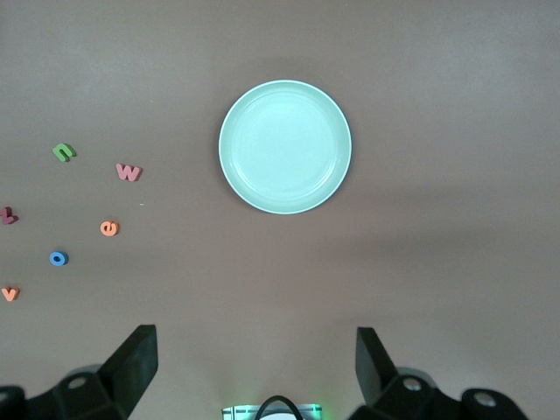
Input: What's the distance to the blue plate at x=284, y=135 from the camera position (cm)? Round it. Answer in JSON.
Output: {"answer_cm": 52}
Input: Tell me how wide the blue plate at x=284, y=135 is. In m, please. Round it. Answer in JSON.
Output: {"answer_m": 0.20}
